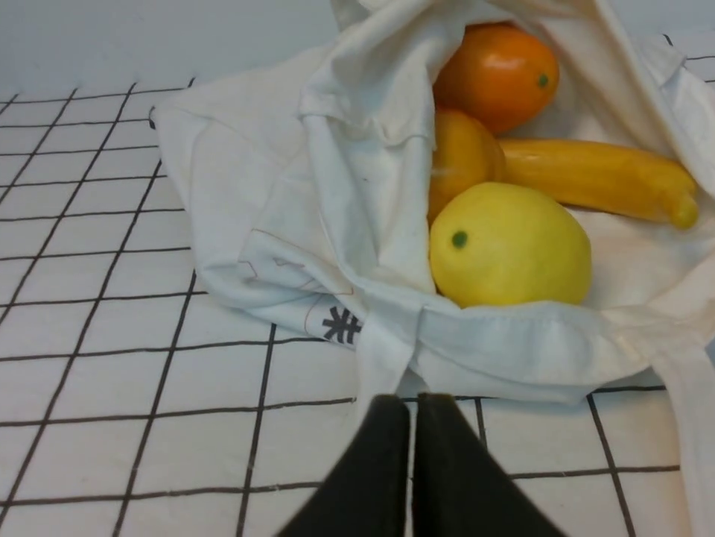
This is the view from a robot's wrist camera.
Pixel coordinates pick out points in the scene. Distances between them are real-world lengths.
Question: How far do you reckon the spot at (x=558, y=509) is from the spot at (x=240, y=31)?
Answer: 16.7 in

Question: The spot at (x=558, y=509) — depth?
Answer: 9.8 in

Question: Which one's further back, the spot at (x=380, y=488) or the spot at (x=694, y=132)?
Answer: the spot at (x=694, y=132)

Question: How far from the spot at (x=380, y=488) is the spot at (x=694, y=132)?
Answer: 11.6 in

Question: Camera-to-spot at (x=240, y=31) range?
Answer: 20.9 in

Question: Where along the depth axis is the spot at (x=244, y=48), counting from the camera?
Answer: 21.2 in

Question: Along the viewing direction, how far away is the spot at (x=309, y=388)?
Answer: 12.0 in

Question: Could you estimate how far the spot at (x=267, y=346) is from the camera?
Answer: 12.9 in

